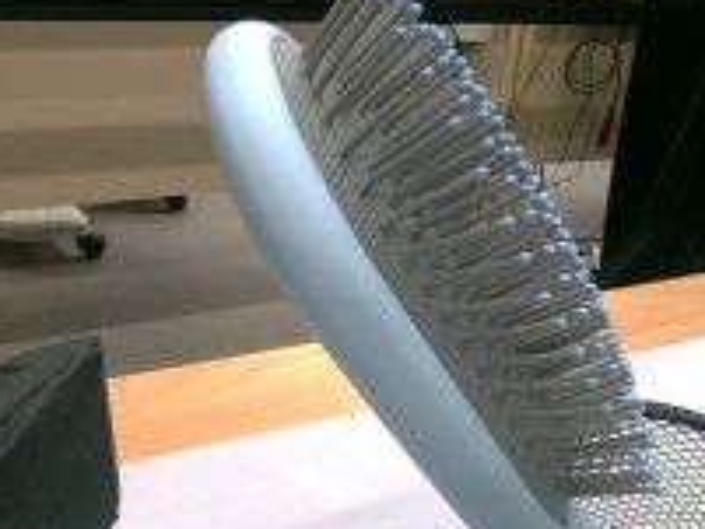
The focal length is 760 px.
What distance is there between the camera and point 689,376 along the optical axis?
40.1 centimetres

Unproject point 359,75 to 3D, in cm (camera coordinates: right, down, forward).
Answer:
(0.1, -2.8, 11.4)

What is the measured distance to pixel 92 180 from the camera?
1333 mm

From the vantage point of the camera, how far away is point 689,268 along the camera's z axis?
1431mm

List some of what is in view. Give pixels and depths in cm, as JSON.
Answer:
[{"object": "hairbrush", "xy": [436, 268], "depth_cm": 11.5}]

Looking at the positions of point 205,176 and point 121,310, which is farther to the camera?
point 121,310

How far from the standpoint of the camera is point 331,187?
0.106 m

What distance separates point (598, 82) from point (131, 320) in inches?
43.48

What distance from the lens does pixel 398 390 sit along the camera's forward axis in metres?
0.114

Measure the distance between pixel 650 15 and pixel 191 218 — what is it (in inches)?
50.37

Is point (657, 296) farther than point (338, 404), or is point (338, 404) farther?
point (657, 296)

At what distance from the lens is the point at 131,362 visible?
1.467m

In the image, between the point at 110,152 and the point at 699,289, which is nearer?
the point at 699,289

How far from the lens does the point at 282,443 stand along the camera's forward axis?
33.6 centimetres

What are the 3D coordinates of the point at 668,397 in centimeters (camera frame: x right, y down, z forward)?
(16.4, 6.9, 38.3)

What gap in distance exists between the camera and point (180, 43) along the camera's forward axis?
127.7 cm

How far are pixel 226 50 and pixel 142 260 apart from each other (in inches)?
70.44

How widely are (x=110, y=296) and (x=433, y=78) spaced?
1.663m
